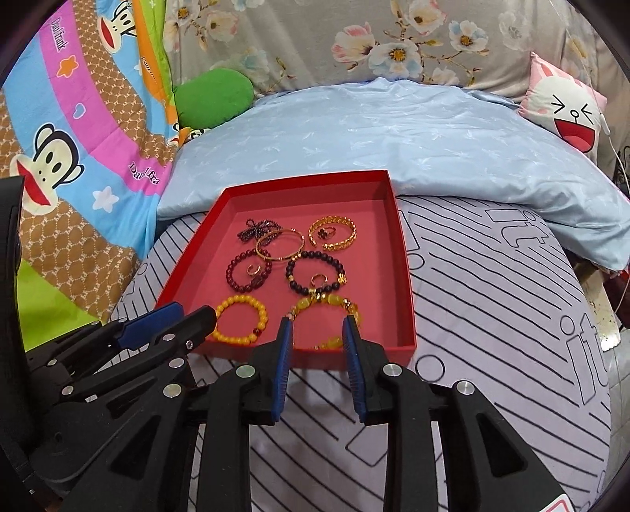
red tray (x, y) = [406, 276]
